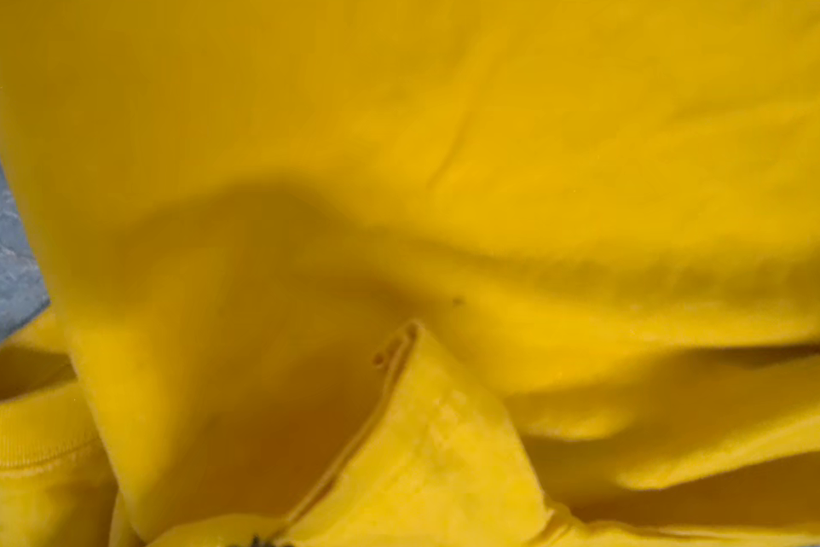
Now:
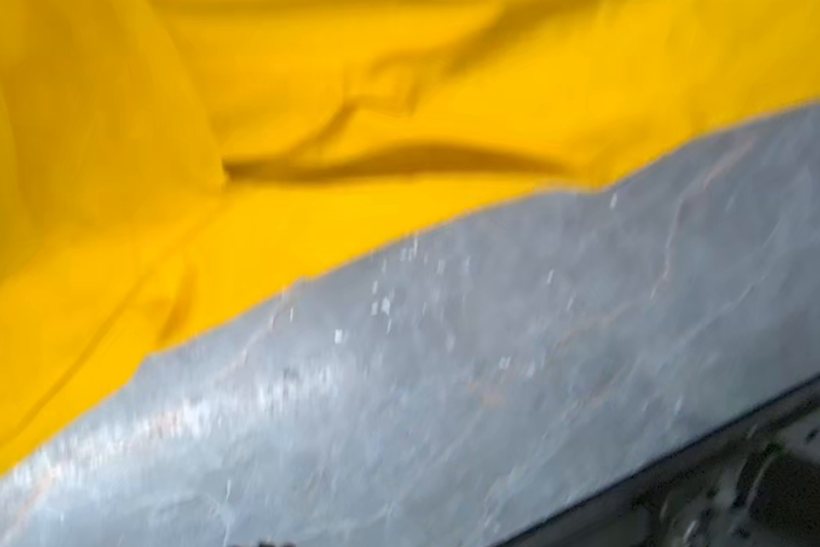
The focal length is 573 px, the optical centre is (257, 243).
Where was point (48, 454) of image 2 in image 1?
out of view
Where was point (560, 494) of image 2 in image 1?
out of view
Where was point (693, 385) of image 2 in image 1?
out of view
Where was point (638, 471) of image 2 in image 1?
out of view
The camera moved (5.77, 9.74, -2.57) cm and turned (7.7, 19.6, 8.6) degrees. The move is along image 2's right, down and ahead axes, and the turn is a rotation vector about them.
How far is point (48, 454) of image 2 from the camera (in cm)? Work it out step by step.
In image 1: out of view, so can't triangulate
Depth by eye ~ 21.5 cm
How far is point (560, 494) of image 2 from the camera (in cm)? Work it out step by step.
In image 1: out of view, so can't triangulate
Depth by eye ~ 32.3 cm
